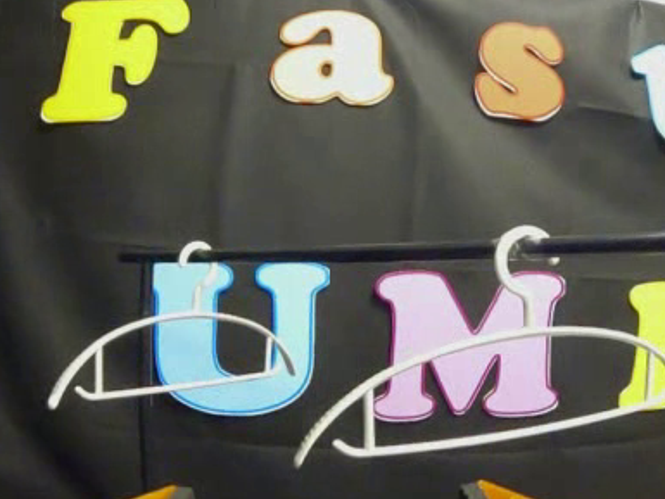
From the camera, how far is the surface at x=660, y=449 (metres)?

Roughly 0.866 metres

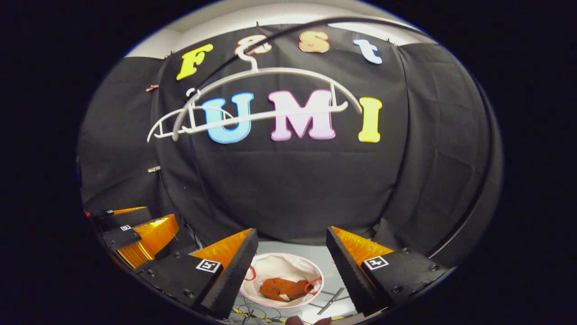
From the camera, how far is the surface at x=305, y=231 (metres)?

Roughly 1.031 metres

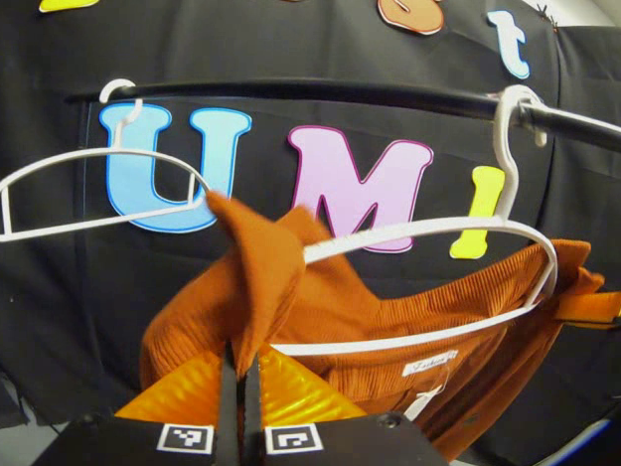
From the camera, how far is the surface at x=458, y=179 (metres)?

Roughly 0.724 metres

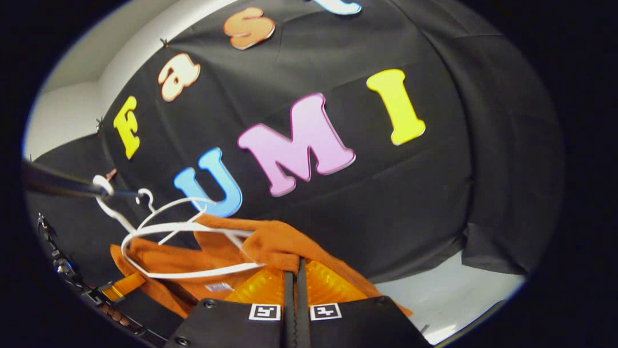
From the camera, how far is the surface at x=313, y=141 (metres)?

Roughly 0.615 metres

